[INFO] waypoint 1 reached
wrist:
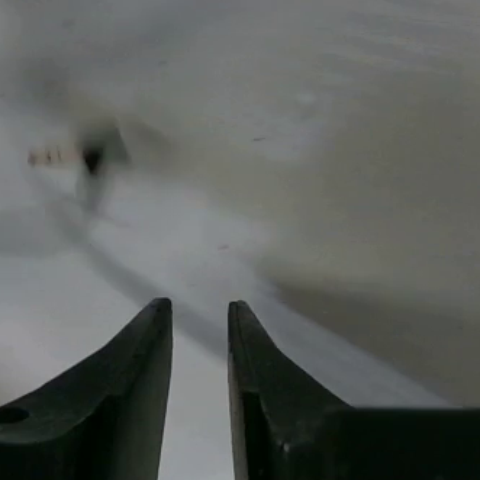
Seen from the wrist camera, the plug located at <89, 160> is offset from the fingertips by 3.9 centimetres left.
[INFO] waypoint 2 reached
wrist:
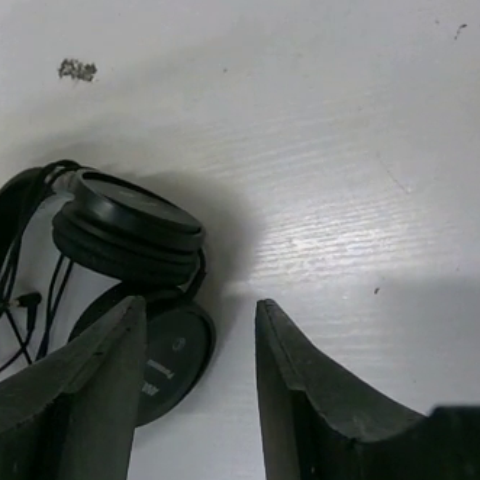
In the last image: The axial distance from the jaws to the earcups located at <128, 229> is 7.1 centimetres.
